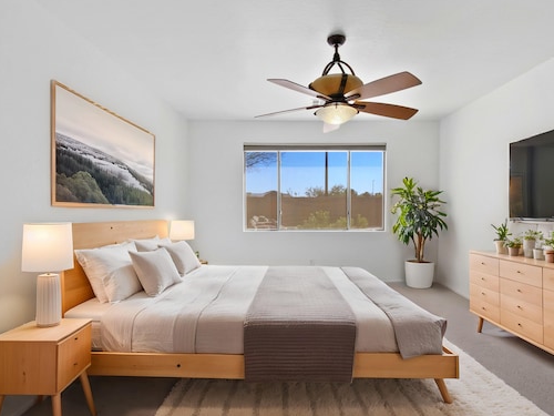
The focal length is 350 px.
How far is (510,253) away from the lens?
329 cm

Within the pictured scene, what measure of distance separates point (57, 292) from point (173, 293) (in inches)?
34.2

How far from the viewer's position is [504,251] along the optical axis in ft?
11.3

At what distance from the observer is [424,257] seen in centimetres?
559

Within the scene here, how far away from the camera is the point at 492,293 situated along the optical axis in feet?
10.8

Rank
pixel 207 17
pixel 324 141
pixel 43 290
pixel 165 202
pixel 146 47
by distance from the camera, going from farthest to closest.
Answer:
pixel 324 141, pixel 165 202, pixel 146 47, pixel 207 17, pixel 43 290

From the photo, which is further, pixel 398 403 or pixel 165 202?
pixel 165 202

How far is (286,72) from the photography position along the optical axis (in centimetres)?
360

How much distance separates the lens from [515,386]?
7.87 feet

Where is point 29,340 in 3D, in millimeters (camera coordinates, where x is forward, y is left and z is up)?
(1913, 1276, -682)

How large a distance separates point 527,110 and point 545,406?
2.78 meters

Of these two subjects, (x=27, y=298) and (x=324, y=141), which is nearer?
(x=27, y=298)

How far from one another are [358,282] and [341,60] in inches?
79.8

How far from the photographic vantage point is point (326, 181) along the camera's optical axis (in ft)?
19.2

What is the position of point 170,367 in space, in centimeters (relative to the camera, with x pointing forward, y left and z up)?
(227, 67, -100)

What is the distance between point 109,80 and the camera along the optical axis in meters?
3.39

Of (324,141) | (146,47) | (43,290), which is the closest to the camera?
(43,290)

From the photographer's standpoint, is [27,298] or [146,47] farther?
[146,47]

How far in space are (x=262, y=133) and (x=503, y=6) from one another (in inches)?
149

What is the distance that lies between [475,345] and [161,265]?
2.88m

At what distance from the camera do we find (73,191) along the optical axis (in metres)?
2.87

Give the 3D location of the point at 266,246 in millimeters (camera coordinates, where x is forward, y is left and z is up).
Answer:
(5700, 156, -621)

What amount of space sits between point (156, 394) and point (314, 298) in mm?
1246
